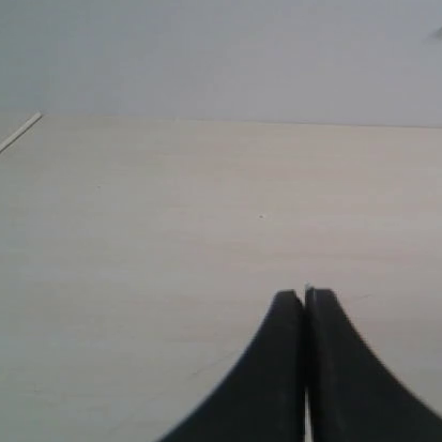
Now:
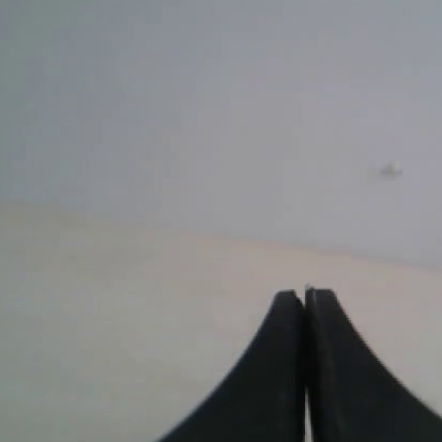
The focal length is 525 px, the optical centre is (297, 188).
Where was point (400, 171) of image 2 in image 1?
out of view
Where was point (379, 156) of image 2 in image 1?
[431, 17]
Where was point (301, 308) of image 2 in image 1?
on the gripper
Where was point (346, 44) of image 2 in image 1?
out of view
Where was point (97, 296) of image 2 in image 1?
[158, 192]
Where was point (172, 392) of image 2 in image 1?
[240, 272]
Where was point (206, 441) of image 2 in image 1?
on the gripper
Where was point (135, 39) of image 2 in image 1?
out of view
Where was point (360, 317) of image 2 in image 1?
[420, 190]
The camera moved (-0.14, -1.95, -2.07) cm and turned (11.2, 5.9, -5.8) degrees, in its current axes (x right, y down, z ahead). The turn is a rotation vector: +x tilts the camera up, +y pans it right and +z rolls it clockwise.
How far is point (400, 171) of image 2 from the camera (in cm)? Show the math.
In image 1: out of view, so can't triangulate
Depth: about 68.6 cm
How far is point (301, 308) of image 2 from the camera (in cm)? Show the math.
In image 1: it moves with the camera, so can't triangulate
Depth: about 10.5 cm
